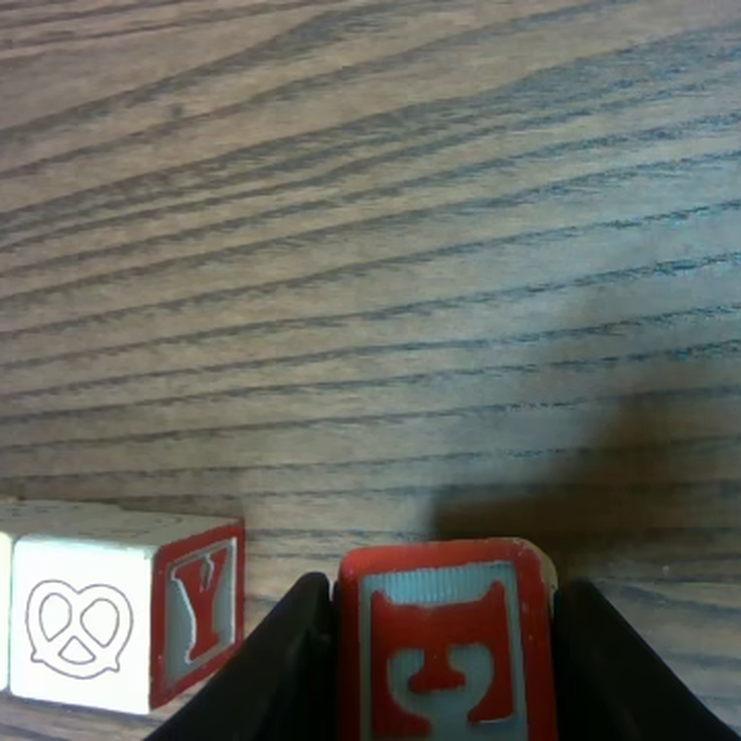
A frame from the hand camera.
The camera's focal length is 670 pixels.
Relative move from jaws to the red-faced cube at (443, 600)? left: 0.1 inches, then up: 0.5 inches, then back: 0.4 inches
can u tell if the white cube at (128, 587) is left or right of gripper left
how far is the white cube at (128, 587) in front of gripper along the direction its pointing 0.7 inches
